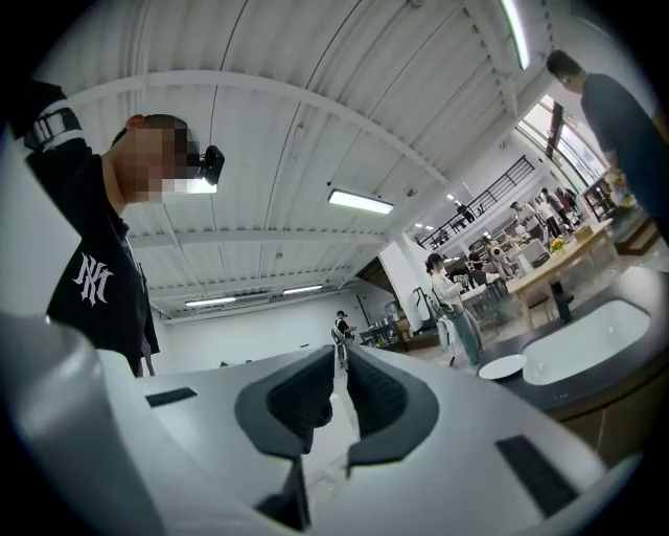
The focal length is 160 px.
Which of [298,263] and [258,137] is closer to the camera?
[258,137]

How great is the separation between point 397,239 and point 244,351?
501.6cm

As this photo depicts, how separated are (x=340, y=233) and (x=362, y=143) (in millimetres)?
1787

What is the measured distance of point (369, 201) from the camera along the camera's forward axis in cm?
216.1

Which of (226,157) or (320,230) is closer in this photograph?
(226,157)

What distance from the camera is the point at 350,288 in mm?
5551

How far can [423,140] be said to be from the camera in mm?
1742

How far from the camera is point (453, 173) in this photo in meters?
2.352

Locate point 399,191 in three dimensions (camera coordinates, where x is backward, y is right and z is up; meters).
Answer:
(-2.621, 1.146, 1.408)

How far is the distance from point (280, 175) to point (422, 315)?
4.191m

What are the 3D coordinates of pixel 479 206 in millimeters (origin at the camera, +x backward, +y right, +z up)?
(-5643, 6647, 2861)

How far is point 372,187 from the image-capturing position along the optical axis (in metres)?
2.360

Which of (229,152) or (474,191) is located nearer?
(229,152)

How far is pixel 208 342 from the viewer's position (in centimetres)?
341.8

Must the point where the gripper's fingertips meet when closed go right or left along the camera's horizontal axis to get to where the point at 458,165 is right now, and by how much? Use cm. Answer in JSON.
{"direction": "right", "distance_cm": 228.8}

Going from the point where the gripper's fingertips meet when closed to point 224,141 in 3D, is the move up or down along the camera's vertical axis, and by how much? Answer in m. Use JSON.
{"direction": "up", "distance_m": 1.243}

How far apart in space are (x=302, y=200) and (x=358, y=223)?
53.74 inches

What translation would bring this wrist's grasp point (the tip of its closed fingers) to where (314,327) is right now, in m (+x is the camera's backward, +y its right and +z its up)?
(-4.592, -0.713, -1.787)

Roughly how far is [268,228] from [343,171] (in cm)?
142.6

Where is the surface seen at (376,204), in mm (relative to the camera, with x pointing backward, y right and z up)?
(-2280, 603, 965)

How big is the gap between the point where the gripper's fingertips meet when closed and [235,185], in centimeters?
209.1

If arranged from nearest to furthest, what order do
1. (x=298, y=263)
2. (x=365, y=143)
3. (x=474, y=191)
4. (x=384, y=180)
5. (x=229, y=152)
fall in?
(x=229, y=152) → (x=365, y=143) → (x=384, y=180) → (x=298, y=263) → (x=474, y=191)

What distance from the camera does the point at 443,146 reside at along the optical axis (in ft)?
6.149

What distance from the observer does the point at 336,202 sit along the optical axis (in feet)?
6.470

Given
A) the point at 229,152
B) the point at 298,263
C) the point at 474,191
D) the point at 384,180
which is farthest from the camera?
the point at 474,191

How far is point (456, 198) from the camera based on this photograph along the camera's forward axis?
6.268 m

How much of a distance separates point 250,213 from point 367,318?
4.626 metres
